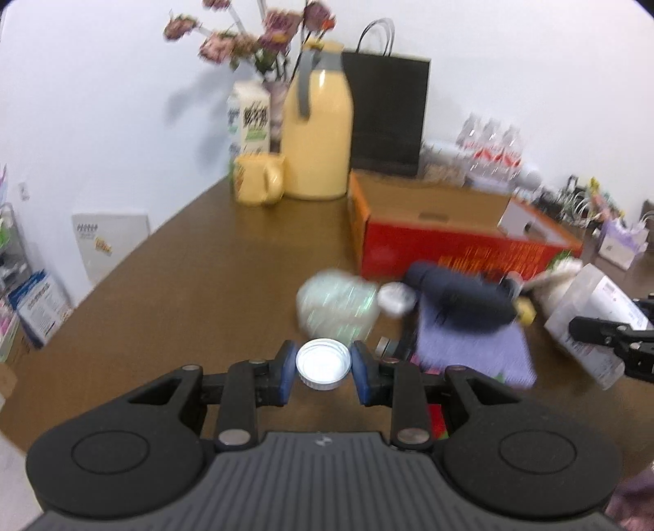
Estimate how far from the lens the brown table at column 196, row 286 is. In millimetres, please.

312

Estimate how far from the lens the yellow jug at column 319, row 143 is. In millimetres, please.

524

Estimate how far from the lens the yellow mug at column 258, row 184 is. In millimetres, please.

515

Estimate how far from the lens the milk carton at column 249, row 119 is. In millimetres, please.

572

Estimate how far from the lens pixel column 460, row 129 is. In millimetres, please.

706

Estimate how far from the lens the black paper bag at column 388, row 114 is. In millimetres, please.

613

Estimate the distance between the camera and pixel column 350, row 304. In millimetres, please.

220

Estimate how far from the lens the small white lid at column 324, row 364 is. In millimetres, please.

135

